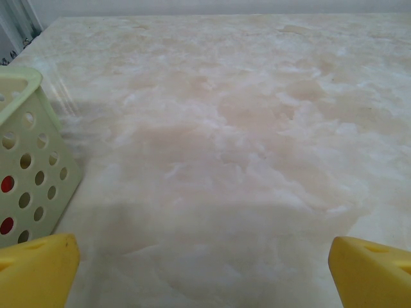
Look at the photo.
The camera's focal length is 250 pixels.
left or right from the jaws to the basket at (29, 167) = left
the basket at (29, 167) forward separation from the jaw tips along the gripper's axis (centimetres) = 5.2
